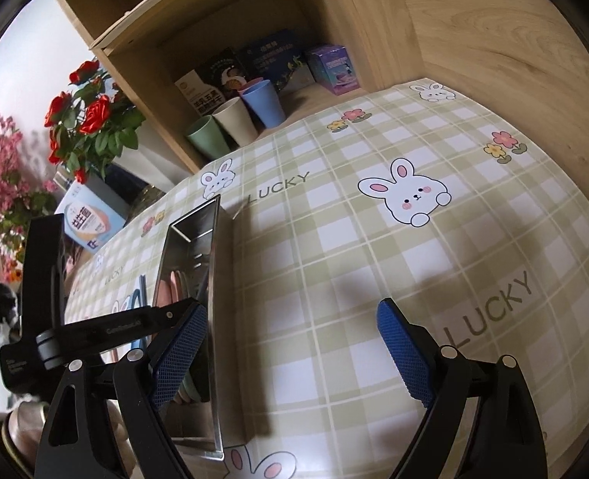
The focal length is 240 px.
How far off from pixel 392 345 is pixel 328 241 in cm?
14.6

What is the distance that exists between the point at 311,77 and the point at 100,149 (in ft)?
1.94

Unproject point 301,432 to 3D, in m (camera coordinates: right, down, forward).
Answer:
(0.006, 0.143, 0.134)

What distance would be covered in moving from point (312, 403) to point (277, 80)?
73.0 cm

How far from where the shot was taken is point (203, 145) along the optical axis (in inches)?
17.92

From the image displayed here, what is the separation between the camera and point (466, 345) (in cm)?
12.5

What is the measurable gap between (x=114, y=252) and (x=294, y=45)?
29.34 inches

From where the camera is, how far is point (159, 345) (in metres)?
0.07

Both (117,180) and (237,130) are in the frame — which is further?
(117,180)

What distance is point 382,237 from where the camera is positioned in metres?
0.21

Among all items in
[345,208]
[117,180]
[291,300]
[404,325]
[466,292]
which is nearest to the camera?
[404,325]

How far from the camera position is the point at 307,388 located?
155 mm

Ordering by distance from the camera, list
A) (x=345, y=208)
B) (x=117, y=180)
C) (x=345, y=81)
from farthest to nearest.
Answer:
(x=117, y=180)
(x=345, y=81)
(x=345, y=208)

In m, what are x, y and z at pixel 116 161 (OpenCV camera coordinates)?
(-0.390, -0.174, 0.396)

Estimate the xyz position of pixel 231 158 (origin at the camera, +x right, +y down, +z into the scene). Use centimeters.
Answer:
(-12.4, -16.2, 44.2)

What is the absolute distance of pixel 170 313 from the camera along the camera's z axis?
168 mm

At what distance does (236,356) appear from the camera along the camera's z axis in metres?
0.19

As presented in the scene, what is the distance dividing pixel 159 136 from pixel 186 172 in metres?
0.11

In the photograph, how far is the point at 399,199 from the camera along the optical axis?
0.730ft

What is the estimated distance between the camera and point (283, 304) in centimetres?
20.9

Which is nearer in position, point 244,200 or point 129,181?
point 244,200

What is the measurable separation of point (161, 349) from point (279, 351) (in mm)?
128

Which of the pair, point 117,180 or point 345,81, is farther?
point 117,180
